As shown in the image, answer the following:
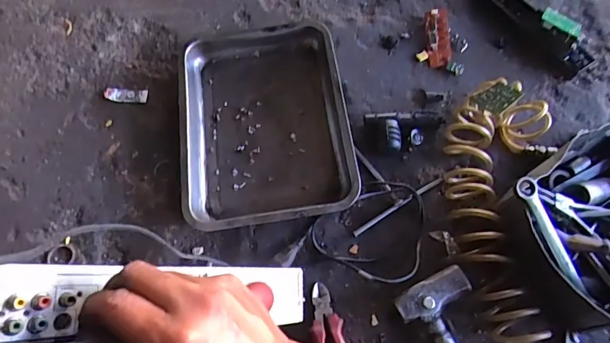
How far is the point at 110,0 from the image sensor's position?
0.829m

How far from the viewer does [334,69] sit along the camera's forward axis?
2.304 feet

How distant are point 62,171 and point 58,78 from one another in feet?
0.611

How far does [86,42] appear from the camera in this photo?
785mm

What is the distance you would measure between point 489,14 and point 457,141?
29.0 centimetres

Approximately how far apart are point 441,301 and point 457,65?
42.2 centimetres

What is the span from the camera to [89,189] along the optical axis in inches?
26.41

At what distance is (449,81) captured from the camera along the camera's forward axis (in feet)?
2.501

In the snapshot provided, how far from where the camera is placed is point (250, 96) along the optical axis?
74.1 centimetres

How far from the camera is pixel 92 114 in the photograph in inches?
28.80

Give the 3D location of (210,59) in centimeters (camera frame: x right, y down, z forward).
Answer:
(-16.9, -19.9, 76.3)

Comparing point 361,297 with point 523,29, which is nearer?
point 361,297

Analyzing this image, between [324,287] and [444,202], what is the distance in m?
0.235

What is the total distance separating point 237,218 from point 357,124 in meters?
0.259

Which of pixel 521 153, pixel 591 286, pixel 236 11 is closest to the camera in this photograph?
pixel 591 286

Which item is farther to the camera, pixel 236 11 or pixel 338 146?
pixel 236 11

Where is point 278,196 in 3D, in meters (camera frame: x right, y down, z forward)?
(-0.042, 0.039, 0.670)

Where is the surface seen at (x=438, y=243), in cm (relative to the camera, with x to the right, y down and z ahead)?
(19.9, 10.8, 63.8)

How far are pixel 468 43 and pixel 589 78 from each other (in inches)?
8.81

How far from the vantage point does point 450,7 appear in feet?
2.715

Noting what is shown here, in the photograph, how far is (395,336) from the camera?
0.585 metres

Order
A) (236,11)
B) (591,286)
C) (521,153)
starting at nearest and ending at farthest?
1. (591,286)
2. (521,153)
3. (236,11)

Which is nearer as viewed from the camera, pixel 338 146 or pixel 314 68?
pixel 338 146
